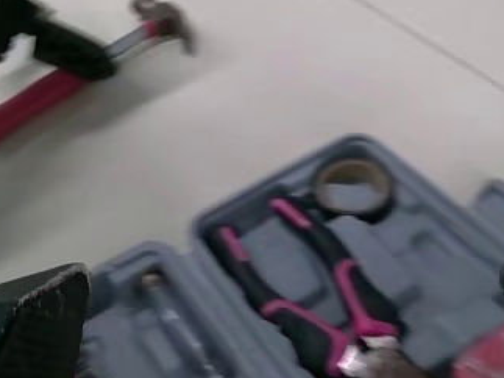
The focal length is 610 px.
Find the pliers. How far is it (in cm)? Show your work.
Position in the image: (369, 358)
Opposite edges: (306, 370), (389, 300)
Apparent span = sqrt((389 - 306)**2 + (370 - 300)**2) = 109 px
Real span ~ 5.0 cm
Depth = focal length * real span / apparent span = 610 * 5.0 / 109 = 28.0 cm
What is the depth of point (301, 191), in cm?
33.0
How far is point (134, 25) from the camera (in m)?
0.47
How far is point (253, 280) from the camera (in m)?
0.29
